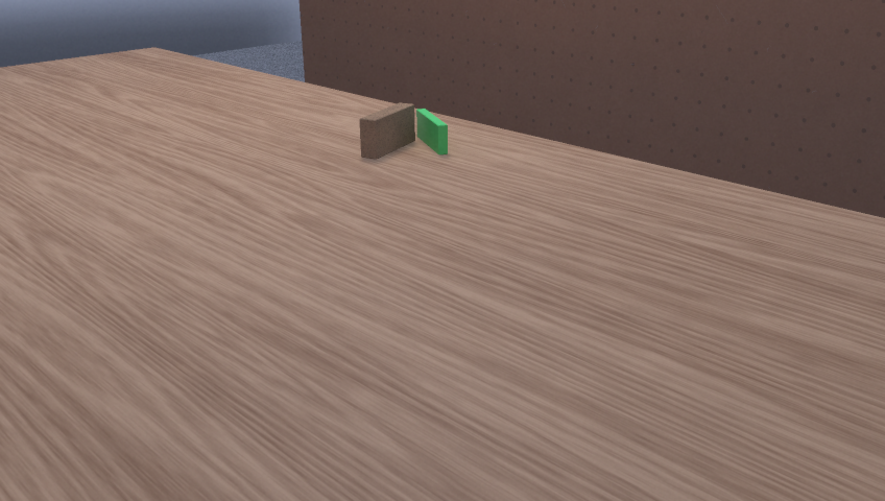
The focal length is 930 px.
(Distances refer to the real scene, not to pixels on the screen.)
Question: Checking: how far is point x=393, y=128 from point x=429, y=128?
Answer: 4.2 cm

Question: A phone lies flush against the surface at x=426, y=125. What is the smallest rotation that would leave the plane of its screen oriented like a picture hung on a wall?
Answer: 1 deg

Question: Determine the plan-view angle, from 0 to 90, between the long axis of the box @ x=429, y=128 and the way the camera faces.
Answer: 17 deg

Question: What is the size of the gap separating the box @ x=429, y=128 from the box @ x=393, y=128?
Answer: 0.7 cm

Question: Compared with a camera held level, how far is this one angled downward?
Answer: 22 deg

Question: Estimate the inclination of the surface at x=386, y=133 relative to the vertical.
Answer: 0 deg

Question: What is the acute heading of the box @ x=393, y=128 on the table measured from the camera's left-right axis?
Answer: 62 deg

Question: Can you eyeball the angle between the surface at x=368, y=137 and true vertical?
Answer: 0 deg

